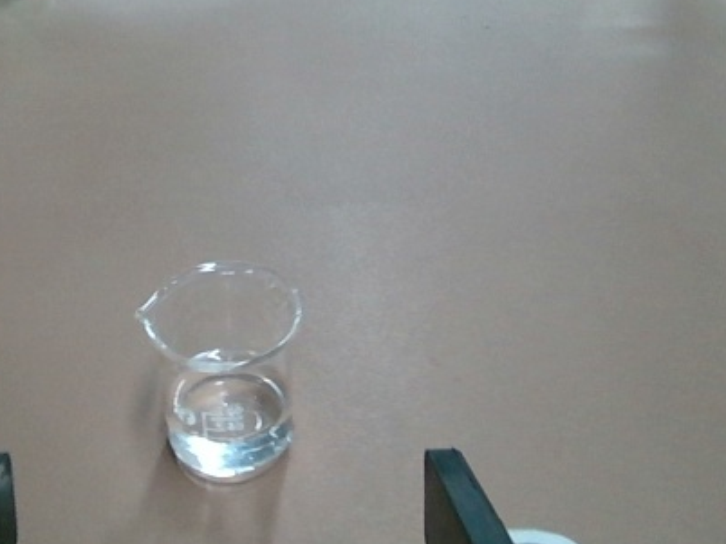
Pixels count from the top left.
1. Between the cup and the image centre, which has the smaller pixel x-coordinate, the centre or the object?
the object
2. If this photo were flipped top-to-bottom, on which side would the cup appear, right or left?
left
